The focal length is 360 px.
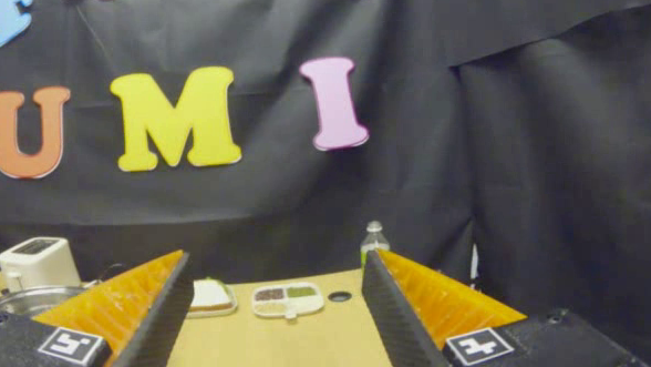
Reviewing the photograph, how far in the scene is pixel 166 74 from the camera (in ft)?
3.04

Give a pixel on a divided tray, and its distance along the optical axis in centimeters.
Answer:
(287, 299), 80.5 centimeters

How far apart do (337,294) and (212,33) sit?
901mm

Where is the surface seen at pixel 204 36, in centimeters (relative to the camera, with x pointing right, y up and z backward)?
(-35.9, 49.4, -94.1)

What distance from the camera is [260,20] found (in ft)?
3.25

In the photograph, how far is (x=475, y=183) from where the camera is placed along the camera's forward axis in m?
1.13

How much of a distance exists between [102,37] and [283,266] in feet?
3.24

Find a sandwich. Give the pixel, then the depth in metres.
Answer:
(212, 296), 0.780 metres

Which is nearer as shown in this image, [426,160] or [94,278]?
[94,278]

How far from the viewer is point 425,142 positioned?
115.5 centimetres

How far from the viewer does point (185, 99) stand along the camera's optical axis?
3.121 feet

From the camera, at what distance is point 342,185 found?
1.13 m

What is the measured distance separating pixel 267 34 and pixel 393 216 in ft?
2.55

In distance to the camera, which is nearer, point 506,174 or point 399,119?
point 506,174

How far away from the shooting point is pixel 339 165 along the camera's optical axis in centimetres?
111.8

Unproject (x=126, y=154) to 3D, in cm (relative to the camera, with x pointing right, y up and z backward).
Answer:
(-57.0, 7.5, -92.0)

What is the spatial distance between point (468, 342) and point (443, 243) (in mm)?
1170

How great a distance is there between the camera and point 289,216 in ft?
3.55
